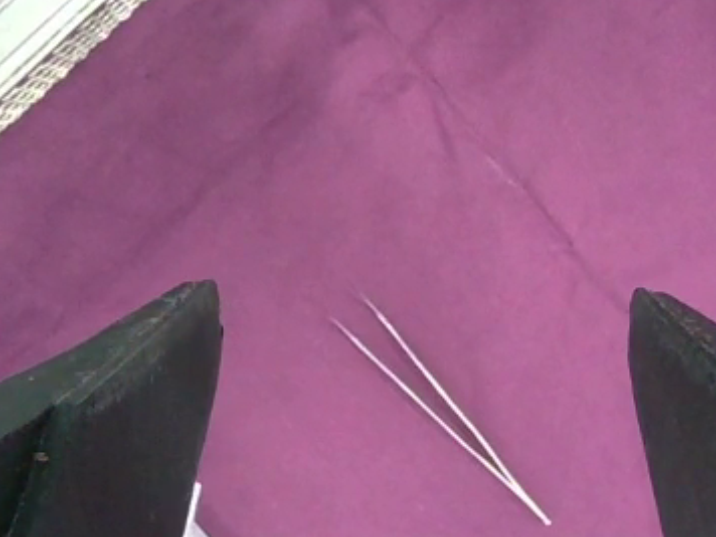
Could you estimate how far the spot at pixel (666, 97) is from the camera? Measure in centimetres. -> 32.6 centimeters
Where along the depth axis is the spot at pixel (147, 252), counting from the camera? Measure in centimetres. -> 31.5 centimeters
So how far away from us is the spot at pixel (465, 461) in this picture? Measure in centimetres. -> 33.6 centimeters
